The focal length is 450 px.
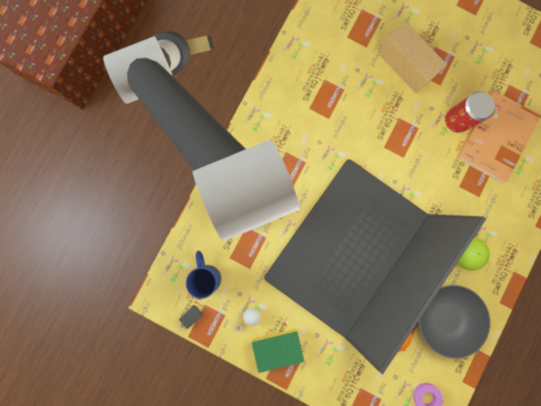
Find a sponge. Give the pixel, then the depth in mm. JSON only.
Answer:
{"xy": [277, 350], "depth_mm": 1010}

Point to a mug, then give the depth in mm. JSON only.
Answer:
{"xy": [203, 279], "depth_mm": 1053}

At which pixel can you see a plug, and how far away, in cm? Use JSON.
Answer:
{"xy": [190, 317], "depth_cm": 103.2}

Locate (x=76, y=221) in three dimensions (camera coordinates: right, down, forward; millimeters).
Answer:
(-812, 78, 1867)

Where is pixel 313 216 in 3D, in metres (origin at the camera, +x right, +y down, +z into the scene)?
(0.102, 0.033, 1.063)

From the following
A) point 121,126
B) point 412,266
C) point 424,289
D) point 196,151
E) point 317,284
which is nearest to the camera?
point 196,151

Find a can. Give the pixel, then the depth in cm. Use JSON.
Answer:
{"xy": [470, 111], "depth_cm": 98.0}

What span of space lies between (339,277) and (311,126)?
1.223 ft

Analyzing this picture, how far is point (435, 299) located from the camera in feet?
3.450

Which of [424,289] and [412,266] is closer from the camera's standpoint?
[424,289]

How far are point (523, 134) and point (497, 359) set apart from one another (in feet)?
3.822

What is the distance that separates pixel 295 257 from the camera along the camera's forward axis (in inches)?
41.48

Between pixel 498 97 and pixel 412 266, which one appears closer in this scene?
pixel 412 266

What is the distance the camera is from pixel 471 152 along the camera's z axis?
3.537 ft

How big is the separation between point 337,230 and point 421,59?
0.439 meters

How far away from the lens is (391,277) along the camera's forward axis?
1.025 m

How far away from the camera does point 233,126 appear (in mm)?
1091

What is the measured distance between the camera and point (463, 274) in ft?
3.509

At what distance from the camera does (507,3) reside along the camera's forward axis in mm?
1132

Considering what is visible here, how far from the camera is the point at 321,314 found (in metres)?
1.043

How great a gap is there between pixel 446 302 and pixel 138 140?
139.0cm
